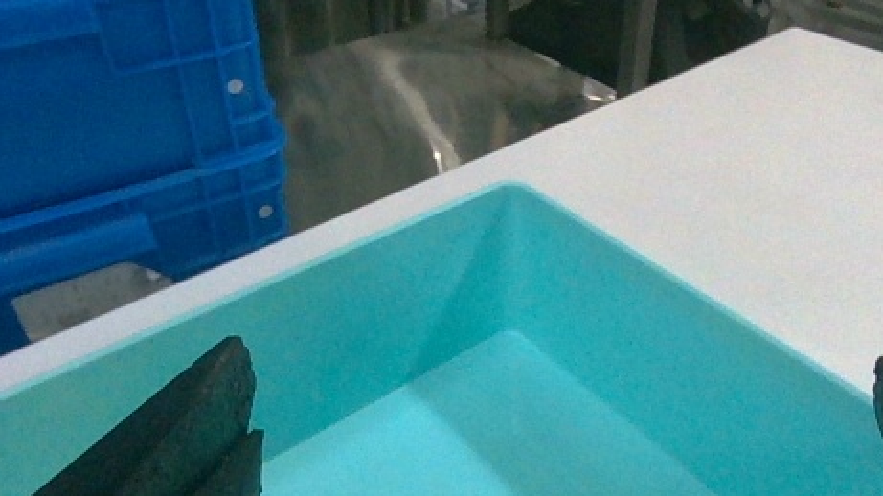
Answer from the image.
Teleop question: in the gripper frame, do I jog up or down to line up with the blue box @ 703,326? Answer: Down.
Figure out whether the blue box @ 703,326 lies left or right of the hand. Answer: right
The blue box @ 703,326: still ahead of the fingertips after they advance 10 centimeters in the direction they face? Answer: Yes.
